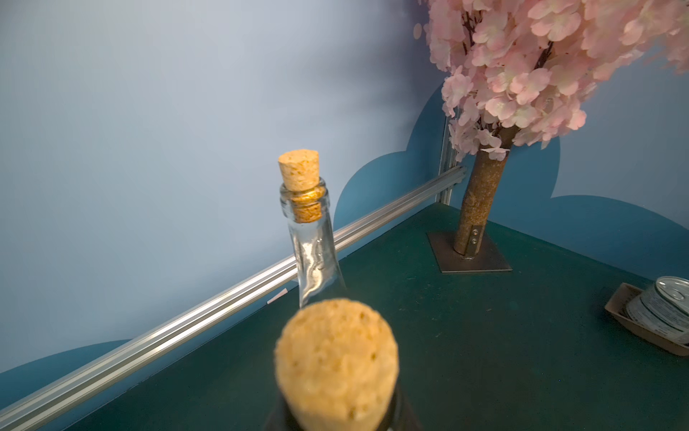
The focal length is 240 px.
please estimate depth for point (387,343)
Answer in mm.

77 mm from the camera.

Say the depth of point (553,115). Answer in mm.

It's 325 mm away.

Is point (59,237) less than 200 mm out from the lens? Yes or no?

no

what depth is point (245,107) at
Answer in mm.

Close to 354 mm.

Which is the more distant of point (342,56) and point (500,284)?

I think point (500,284).

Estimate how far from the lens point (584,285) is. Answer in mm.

463 mm from the camera.

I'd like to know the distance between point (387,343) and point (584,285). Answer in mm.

Roughly 602 mm.

